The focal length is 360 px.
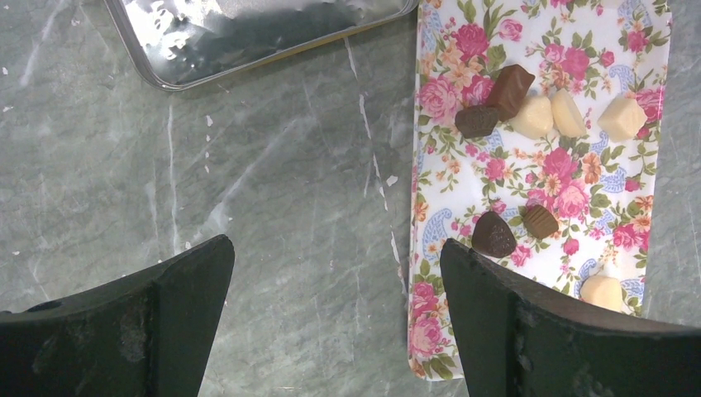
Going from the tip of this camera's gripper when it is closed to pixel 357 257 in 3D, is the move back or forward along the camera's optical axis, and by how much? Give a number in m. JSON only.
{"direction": "forward", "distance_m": 0.110}

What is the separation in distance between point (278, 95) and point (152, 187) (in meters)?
0.099

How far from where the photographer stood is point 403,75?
0.826 ft

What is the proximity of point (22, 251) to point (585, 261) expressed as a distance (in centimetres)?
40.7

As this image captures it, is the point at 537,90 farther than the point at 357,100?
Yes

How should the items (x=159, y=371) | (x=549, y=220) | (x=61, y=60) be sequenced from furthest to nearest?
(x=549, y=220) > (x=61, y=60) > (x=159, y=371)

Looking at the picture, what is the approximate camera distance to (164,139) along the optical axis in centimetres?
22.2

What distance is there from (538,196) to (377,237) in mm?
135

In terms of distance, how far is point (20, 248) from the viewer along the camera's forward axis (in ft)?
0.692

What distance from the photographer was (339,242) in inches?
10.04

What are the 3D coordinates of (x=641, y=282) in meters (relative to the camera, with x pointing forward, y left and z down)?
(0.300, -0.248, 0.069)

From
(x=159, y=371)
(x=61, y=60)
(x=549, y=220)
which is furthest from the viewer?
(x=549, y=220)

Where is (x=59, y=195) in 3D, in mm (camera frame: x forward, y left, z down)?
(213, 174, -3)

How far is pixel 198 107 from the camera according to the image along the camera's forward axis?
0.224m

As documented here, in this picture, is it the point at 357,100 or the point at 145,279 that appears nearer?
the point at 145,279

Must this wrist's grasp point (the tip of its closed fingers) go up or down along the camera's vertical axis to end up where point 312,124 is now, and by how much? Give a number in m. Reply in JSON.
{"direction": "up", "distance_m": 0.069}

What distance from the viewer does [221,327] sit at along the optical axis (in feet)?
0.797

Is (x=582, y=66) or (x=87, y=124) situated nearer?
(x=87, y=124)

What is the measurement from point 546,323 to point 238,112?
21.1 centimetres

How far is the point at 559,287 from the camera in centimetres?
29.7

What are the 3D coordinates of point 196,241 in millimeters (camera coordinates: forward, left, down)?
(233, 100, 27)

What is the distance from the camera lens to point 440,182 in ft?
0.864

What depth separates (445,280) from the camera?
14.1 cm

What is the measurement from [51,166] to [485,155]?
0.286m

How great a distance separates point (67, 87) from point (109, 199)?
6.9cm

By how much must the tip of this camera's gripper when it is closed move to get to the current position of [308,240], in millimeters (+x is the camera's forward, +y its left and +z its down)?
(101, 22, 10)

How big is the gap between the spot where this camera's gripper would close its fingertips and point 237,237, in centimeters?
11.3
